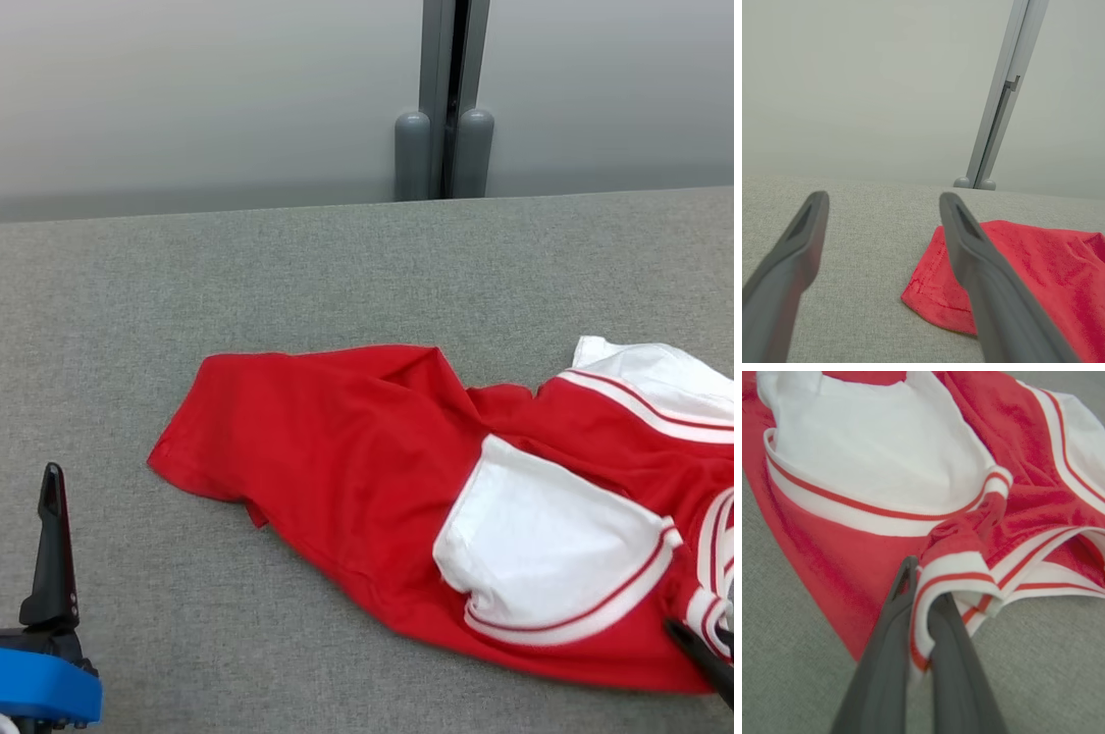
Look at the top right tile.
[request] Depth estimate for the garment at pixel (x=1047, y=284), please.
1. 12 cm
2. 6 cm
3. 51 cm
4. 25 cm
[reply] 4
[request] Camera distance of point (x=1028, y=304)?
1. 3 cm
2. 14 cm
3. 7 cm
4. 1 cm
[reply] 3
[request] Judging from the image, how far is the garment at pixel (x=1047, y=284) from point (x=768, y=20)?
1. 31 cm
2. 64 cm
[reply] 2
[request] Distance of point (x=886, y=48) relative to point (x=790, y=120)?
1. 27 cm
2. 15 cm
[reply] 1
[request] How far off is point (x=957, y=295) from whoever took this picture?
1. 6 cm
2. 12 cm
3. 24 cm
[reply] 3
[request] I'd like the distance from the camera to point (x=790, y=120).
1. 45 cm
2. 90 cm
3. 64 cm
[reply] 3
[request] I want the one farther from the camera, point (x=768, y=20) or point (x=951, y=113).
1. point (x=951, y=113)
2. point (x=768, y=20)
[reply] 1
